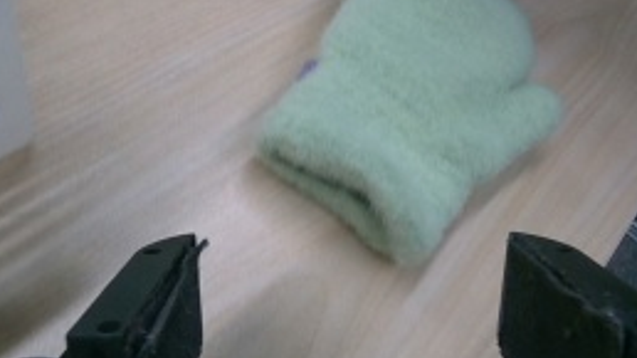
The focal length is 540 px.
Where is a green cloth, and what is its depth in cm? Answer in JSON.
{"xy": [413, 114], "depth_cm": 16.1}
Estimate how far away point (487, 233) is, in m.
0.173
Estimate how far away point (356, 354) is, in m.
0.141
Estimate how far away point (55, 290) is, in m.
0.126
